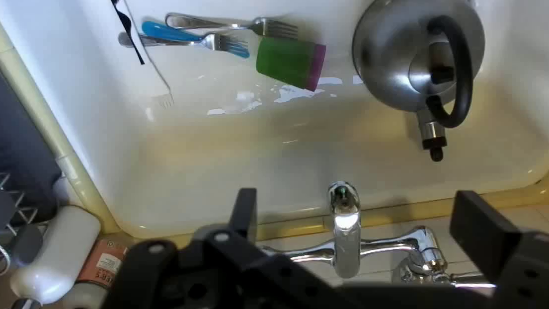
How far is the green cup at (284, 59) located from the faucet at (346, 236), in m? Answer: 0.326 m
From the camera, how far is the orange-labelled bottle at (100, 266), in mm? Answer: 586 mm
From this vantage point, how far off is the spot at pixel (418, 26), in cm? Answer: 50.3 cm
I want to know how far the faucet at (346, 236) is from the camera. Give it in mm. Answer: 345 mm
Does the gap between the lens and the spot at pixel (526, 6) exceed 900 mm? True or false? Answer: false
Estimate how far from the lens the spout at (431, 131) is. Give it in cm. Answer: 55.7 cm
